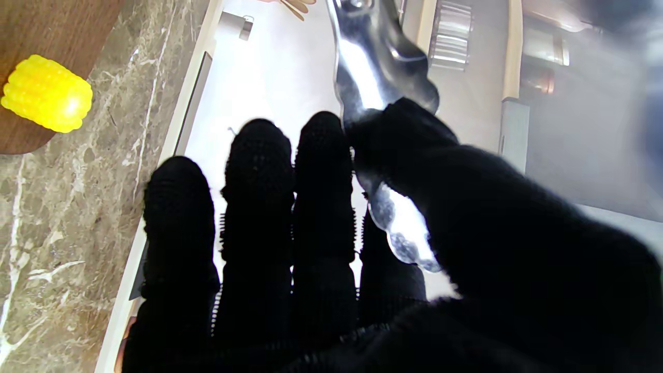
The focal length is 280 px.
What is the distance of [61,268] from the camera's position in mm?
311

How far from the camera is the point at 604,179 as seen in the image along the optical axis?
61.2 cm

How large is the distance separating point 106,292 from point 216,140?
318 millimetres

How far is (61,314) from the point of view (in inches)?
12.88

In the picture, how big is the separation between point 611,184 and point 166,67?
908 mm

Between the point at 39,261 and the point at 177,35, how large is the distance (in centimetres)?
35.0

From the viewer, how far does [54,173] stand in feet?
0.888

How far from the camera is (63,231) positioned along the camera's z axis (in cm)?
30.0

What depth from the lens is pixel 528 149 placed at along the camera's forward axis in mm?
604

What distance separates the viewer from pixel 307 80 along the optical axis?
604mm

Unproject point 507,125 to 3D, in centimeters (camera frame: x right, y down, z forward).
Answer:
(37.8, -12.3, 57.4)

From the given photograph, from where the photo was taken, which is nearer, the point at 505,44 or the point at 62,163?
the point at 62,163

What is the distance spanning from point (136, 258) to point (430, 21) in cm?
74.0

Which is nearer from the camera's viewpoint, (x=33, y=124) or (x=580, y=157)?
(x=33, y=124)

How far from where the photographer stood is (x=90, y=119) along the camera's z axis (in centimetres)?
30.1

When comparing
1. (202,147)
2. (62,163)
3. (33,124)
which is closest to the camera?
(33,124)

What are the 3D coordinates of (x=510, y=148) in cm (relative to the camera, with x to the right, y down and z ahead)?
(38.3, -7.5, 57.3)

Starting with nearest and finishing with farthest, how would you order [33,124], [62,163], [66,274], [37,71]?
[37,71], [33,124], [62,163], [66,274]

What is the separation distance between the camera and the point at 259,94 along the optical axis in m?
0.598

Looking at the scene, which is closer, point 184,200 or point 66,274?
point 184,200

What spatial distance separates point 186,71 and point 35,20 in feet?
0.992

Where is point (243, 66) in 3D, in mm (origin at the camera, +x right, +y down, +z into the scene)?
(-167, -255, 604)

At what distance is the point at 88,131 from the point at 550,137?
81.6cm
